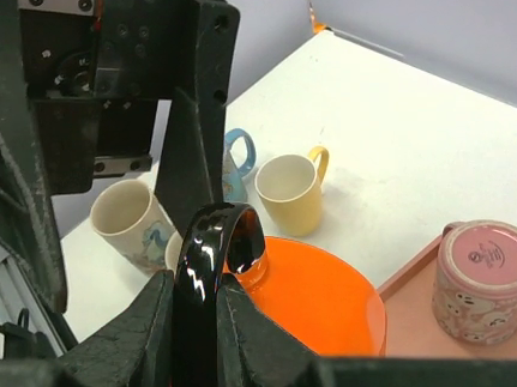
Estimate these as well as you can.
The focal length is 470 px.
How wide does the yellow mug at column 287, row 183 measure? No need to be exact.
9 centimetres
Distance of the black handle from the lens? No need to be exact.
14 centimetres
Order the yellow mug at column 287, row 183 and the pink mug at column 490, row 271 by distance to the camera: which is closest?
the pink mug
